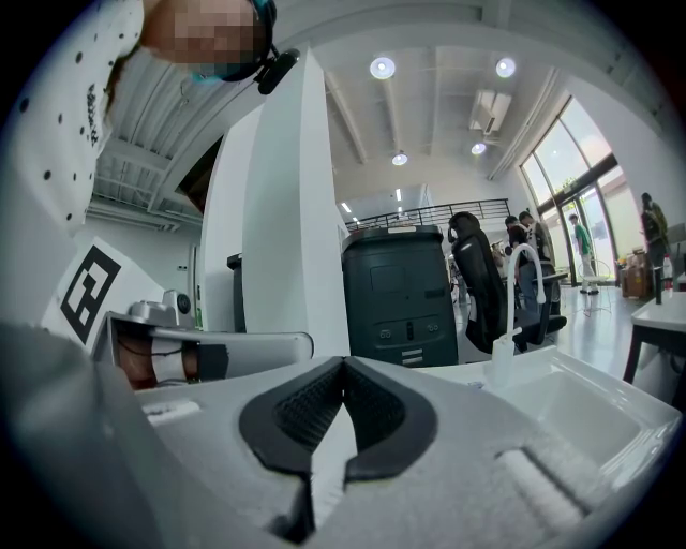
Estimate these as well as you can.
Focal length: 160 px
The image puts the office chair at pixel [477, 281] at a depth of 77.3 centimetres.
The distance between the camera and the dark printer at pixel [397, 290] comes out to 69.8 centimetres.
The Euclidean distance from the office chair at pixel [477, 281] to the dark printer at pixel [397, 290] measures 52.8 centimetres.
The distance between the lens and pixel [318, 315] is 36.4 centimetres.
